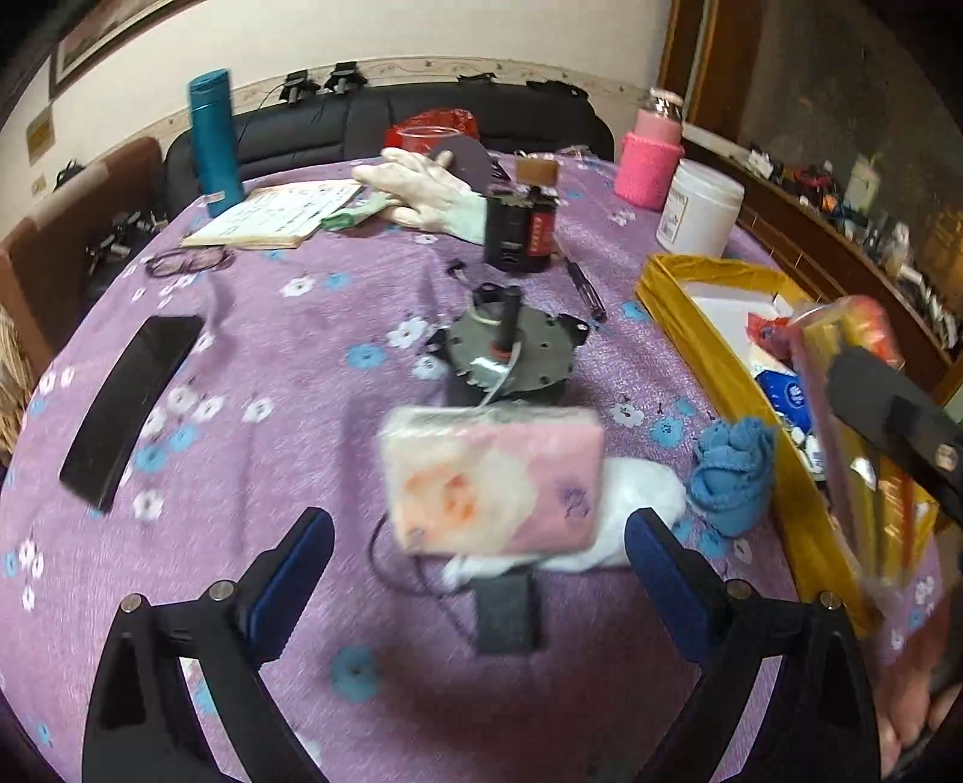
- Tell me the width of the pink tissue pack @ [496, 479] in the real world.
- 7.4 cm or so.
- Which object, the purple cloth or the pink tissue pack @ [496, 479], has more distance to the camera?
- The purple cloth, it's more distant.
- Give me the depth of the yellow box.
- 25.4 cm from the camera.
